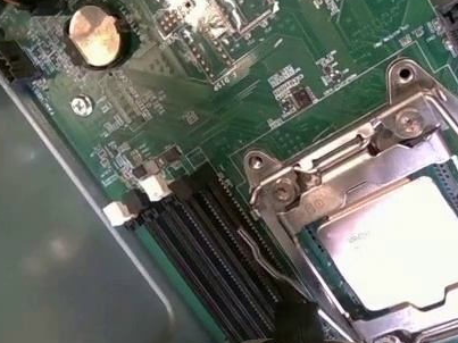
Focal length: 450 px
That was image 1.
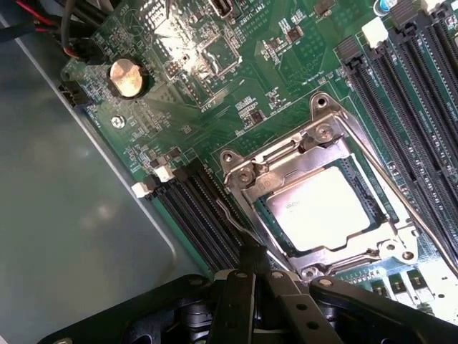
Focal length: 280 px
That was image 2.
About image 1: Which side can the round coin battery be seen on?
Left.
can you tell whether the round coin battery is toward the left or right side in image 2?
Left.
